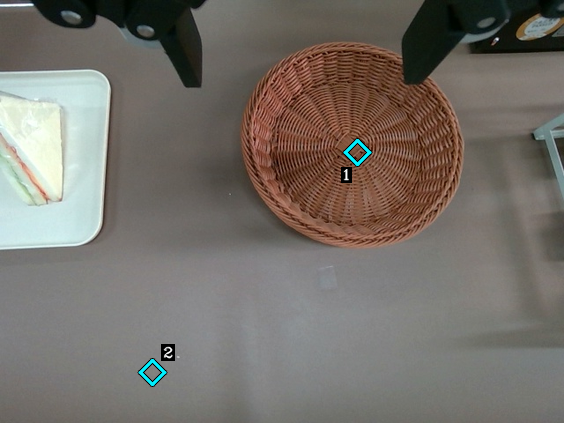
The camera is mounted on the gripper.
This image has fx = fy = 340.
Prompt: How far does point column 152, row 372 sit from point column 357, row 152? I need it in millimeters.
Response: around 402 mm

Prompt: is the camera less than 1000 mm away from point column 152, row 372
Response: yes

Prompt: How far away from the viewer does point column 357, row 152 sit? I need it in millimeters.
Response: around 492 mm

